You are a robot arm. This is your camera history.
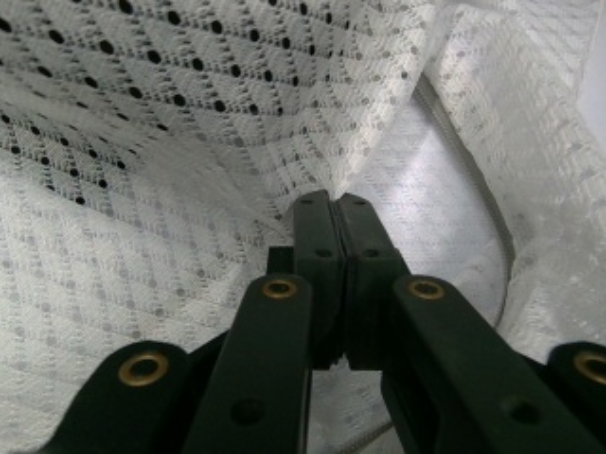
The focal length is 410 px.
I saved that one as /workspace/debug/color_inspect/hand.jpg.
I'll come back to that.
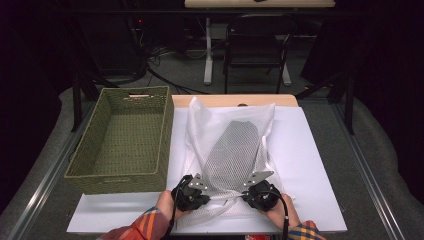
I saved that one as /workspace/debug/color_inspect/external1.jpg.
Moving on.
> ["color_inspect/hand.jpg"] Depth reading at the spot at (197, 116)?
11.2 centimetres.
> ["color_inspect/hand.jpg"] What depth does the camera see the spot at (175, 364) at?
5.9 centimetres.
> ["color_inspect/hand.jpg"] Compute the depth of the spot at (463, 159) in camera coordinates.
12.4 centimetres.
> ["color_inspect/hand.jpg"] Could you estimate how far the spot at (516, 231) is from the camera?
12.0 centimetres.
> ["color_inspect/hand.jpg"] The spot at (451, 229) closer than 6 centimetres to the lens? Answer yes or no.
No.
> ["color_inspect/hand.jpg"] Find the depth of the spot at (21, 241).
10.4 centimetres.
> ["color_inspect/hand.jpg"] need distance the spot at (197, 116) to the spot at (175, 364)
7.4 centimetres.
